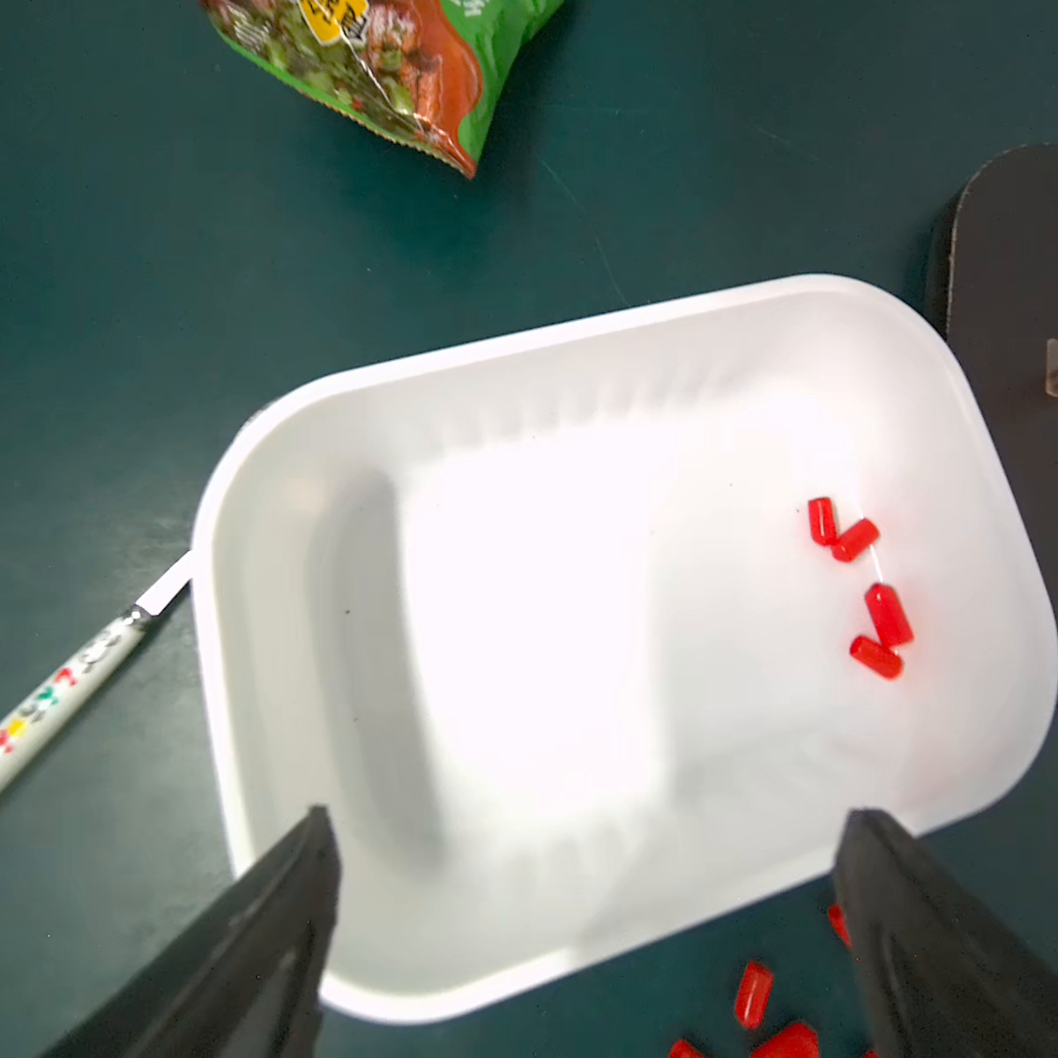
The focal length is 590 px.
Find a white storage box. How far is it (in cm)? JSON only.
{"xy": [532, 619], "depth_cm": 23.7}
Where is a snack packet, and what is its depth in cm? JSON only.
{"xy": [408, 63], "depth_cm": 22.1}
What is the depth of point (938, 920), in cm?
7.2
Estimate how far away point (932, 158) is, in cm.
31.6
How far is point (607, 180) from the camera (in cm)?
28.5
